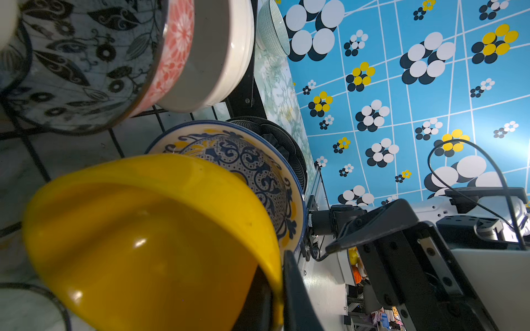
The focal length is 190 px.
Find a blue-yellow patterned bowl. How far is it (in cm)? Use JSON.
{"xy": [203, 141], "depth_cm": 14.3}
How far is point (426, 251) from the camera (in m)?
0.158
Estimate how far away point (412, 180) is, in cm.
68.9
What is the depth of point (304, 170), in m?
0.186
